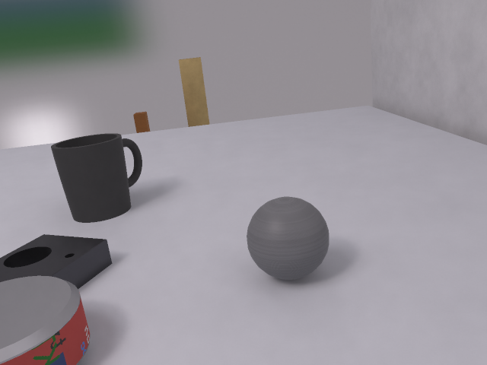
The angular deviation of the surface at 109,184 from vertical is 3 degrees.
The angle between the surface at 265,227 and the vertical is 38 degrees.
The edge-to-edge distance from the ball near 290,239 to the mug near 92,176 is 200 mm.
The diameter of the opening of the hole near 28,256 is 34 mm.
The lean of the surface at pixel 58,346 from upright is 0 degrees.
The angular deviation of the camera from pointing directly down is 73 degrees.
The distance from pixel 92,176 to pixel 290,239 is 250 mm.
